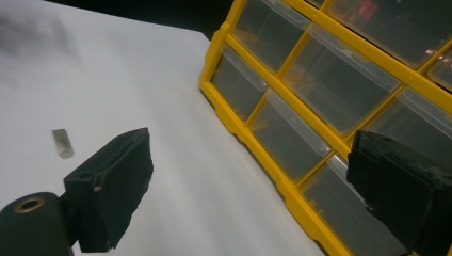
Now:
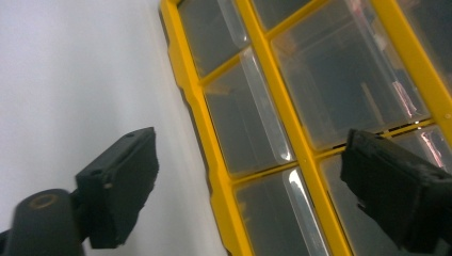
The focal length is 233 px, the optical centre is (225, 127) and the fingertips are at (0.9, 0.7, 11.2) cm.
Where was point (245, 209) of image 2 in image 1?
[316, 204]
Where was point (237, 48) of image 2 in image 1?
[261, 92]
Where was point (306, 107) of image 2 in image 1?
[323, 109]
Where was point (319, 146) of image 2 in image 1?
[344, 132]
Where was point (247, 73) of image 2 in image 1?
[274, 105]
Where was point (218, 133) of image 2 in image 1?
[271, 155]
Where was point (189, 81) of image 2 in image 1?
[237, 127]
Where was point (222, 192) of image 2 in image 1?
[292, 196]
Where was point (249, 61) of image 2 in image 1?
[273, 96]
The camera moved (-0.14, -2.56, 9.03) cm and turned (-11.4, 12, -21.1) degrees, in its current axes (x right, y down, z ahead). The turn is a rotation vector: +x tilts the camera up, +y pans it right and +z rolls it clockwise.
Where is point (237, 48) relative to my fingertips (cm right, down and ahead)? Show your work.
Match in image 1: (261, 92)
Lens distortion: small
With the camera's turn undone = (261, 92) rotated by (11.4, -12, 21.1) degrees = (233, 51)
Shift in x = 233 − 237 = -4 px, too small to triangulate
Depth ≈ 24.2 cm
Right of the camera = (x − centre x) × depth / focal length = (237 − 225) × 24.2 / 233 = 1.2 cm
Down from the camera = (y − centre y) × depth / focal length = (48 − 127) × 24.2 / 233 = -8.2 cm
Offset = (right, down, depth) − fingertips = (1.2, -8.2, 24.2) − (0.9, 0.7, 11.2) = (0.3, -8.9, 13.0) cm
Is that point where the fingertips would close? no
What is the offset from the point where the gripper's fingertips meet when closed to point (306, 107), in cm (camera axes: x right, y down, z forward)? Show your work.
Match in image 1: (323, 109)
Lens distortion: small
With the camera's turn undone = (323, 109) rotated by (11.4, -12, 21.1) degrees = (280, 91)
Shift in x = 280 − 306 = -26 px
Pixels from centre = 280 − 225 = 55 px
Depth = (focal length × move right − pixels from centre × move ahead) / shift = (233 × (-0.14) − 55 × 9.03) / (-26) = (-32.62 − 496.65) / (-26) = -529.27 / (-26) = 20.4 cm
Right of the camera = (x − centre x) × depth / focal length = (306 − 225) × 20.4 / 233 = 7.1 cm
Down from the camera = (y − centre y) × depth / focal length = (107 − 127) × 20.4 / 233 = -1.8 cm
Offset = (right, down, depth) − fingertips = (7.1, -1.8, 20.4) − (0.9, 0.7, 11.2) = (6.2, -2.5, 9.2) cm
Is that point where the fingertips would close? no
